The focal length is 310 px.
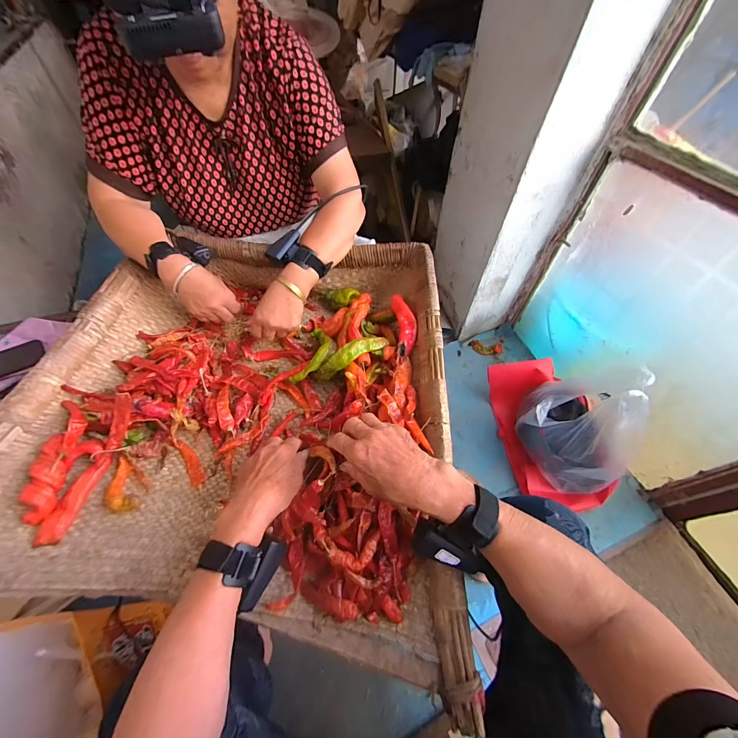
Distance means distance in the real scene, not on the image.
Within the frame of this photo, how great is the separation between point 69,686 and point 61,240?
142.1 centimetres

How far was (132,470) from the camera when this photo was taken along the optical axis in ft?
1.460

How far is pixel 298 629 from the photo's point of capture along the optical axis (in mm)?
359

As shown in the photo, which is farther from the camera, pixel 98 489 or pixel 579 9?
pixel 579 9

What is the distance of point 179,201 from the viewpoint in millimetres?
631

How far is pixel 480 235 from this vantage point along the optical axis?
856 mm

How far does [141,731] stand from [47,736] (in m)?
0.479

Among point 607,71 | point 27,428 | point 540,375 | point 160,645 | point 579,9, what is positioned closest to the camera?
point 160,645

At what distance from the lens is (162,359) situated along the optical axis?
0.536m

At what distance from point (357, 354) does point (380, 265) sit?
8.99 inches

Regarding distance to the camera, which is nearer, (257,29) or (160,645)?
(160,645)

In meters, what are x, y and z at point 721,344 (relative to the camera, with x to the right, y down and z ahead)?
(0.704, -0.048, 0.629)

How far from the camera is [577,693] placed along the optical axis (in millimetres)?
296

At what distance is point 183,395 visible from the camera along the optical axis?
19.77 inches

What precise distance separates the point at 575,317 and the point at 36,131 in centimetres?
210.5

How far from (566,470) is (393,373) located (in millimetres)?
502

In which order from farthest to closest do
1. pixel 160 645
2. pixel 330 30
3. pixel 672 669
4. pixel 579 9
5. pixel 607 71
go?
1. pixel 330 30
2. pixel 607 71
3. pixel 579 9
4. pixel 160 645
5. pixel 672 669

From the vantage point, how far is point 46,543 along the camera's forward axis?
0.381m

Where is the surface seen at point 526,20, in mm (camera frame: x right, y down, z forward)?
(287, -638, 576)

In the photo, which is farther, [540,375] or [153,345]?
[540,375]

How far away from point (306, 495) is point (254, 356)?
0.938 feet

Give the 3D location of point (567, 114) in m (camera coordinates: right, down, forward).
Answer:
(0.384, -0.492, 0.608)

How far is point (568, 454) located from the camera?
0.682 m
